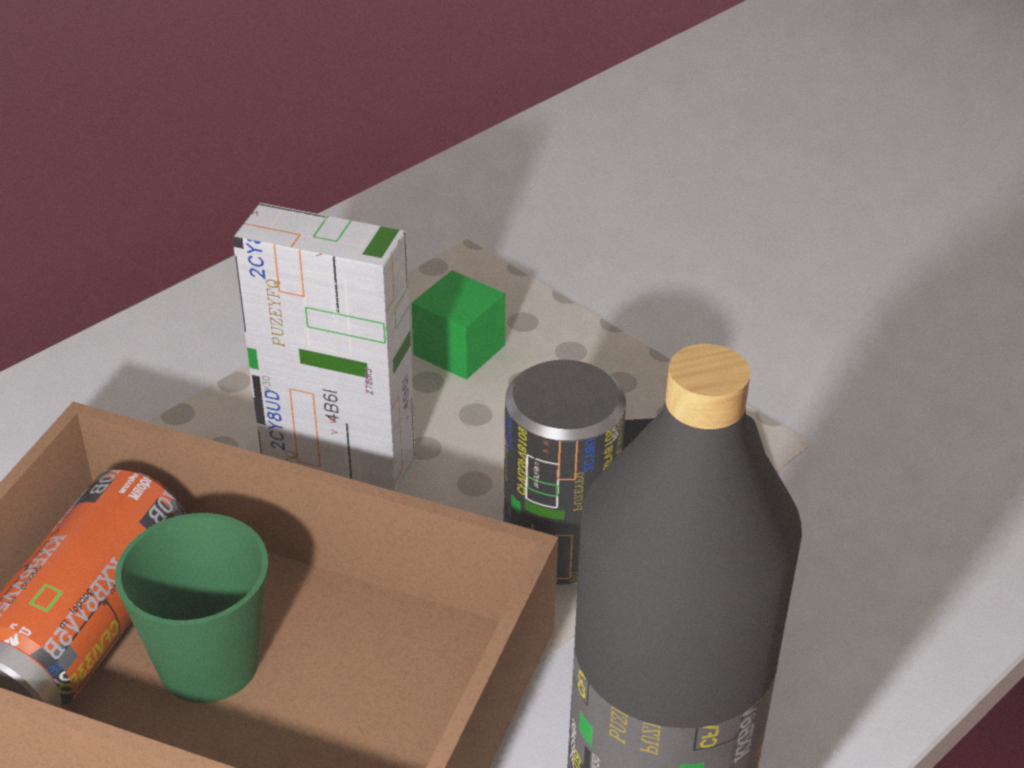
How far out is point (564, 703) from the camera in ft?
2.770

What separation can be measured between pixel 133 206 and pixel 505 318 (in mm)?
1736

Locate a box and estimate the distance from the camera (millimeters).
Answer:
(328, 342), 897 millimeters

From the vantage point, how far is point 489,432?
1.006m

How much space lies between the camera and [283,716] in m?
0.831

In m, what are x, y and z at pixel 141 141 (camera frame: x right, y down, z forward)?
(-0.665, -0.436, 2.808)

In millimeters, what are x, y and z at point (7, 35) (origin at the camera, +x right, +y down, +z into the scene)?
(-1000, -691, 3100)

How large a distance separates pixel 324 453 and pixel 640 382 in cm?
22.3

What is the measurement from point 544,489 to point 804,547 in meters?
0.181

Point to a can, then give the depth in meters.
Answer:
(559, 449), 0.832 meters

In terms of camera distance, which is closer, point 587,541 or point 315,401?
point 587,541

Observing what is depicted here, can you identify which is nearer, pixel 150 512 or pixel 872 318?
pixel 150 512

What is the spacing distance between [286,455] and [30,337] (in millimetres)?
1538

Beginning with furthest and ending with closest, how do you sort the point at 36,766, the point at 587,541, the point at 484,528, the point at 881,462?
1. the point at 881,462
2. the point at 484,528
3. the point at 36,766
4. the point at 587,541

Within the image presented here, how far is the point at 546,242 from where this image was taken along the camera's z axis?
1168 millimetres

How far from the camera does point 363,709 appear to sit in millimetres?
835

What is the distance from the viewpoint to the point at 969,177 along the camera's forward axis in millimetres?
1241

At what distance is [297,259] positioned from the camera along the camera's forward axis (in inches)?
34.00

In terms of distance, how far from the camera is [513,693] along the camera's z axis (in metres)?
0.822
